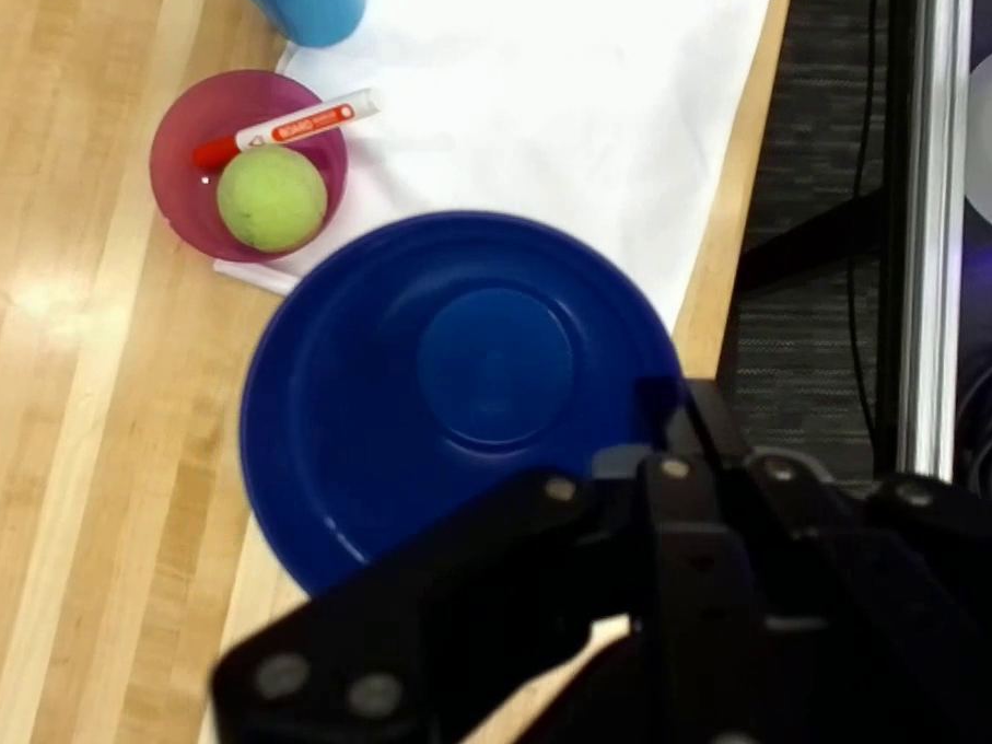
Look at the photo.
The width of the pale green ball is 6.3 centimetres.
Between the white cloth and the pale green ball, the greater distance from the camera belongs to the white cloth.
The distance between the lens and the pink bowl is 50.4 centimetres.
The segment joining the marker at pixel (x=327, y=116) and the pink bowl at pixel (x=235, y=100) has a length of 7.6 centimetres.
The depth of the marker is 47.2 centimetres.
